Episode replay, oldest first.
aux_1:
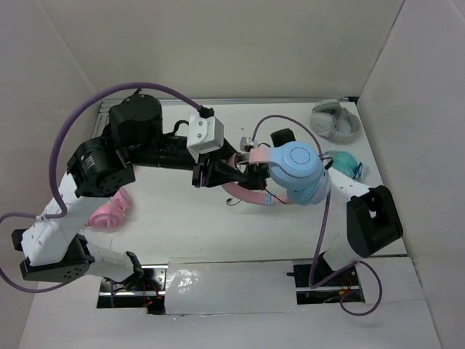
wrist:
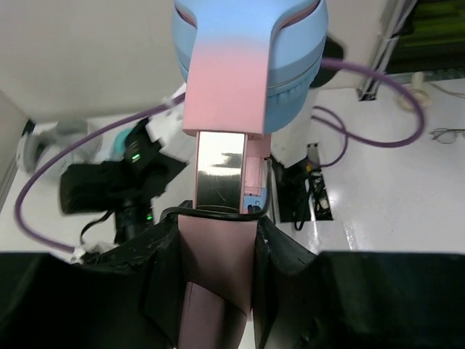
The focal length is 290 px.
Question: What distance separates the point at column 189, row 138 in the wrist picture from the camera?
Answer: 0.362 m

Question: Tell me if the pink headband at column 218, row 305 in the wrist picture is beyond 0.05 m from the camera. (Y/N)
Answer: Y

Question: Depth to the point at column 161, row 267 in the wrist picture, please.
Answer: 0.075 m

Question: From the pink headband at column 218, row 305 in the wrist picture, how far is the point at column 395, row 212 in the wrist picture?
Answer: 0.644 m

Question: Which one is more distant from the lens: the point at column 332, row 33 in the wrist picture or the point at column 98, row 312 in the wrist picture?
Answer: The point at column 332, row 33 in the wrist picture

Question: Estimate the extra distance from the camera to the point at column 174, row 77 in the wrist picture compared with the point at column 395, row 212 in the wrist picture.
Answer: 0.149 m

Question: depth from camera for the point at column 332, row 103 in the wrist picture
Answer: 0.807 m

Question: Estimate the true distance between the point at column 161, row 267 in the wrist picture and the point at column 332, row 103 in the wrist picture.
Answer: 0.825 m

